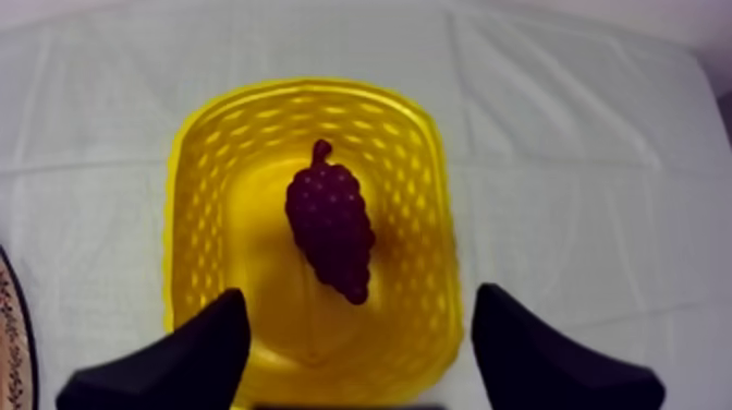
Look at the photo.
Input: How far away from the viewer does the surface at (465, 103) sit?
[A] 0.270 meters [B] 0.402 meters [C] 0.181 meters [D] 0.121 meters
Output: B
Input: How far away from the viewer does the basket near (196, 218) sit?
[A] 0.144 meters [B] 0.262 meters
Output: B
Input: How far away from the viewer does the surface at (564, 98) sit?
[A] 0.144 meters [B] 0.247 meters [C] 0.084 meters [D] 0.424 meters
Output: D
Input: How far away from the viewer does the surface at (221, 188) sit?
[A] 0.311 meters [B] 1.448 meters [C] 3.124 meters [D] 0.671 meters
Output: A
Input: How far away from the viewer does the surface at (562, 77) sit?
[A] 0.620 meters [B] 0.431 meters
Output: B
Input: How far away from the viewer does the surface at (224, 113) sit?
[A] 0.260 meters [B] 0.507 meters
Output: A
